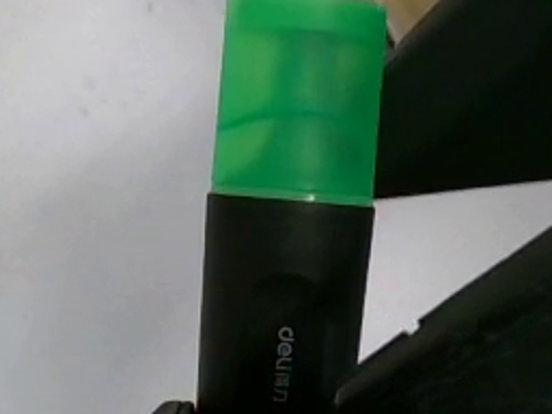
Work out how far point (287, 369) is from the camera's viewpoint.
13.4cm
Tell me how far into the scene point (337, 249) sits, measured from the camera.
13.5cm
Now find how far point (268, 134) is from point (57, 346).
24.6cm
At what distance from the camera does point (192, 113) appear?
41.2cm
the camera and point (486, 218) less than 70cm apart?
Yep
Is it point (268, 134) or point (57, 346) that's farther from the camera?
Point (57, 346)
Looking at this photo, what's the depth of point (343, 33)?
13.6cm
